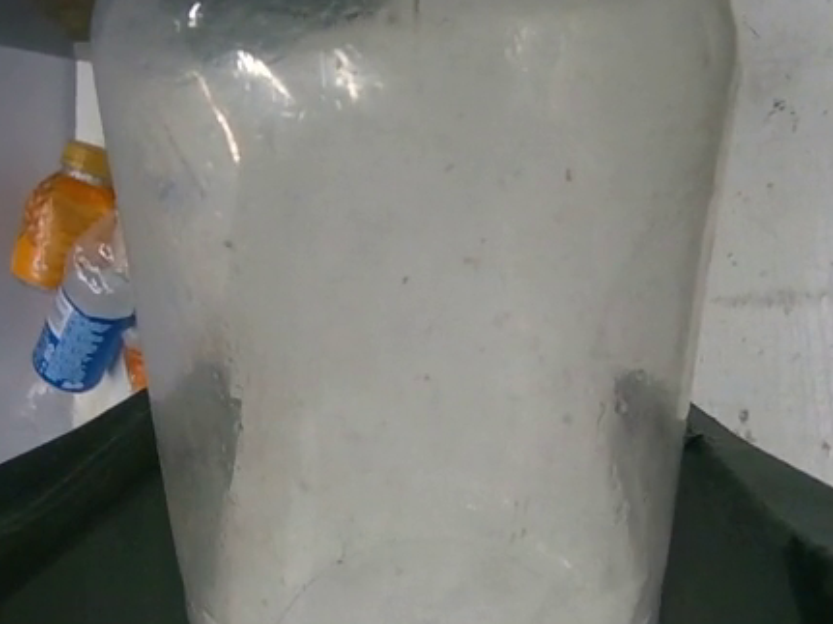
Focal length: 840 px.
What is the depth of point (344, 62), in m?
0.086
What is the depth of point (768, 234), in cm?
34.5
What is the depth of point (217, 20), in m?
0.086
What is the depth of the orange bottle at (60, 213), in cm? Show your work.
Real span: about 4.9 cm
Opposite edges: (33, 194), (85, 231)
Apparent span = sqrt((85 - 33)^2 + (231 - 194)^2) = 64 px
Distance = focal length * real span / apparent span = 840 * 4.9 / 64 = 64.3 cm
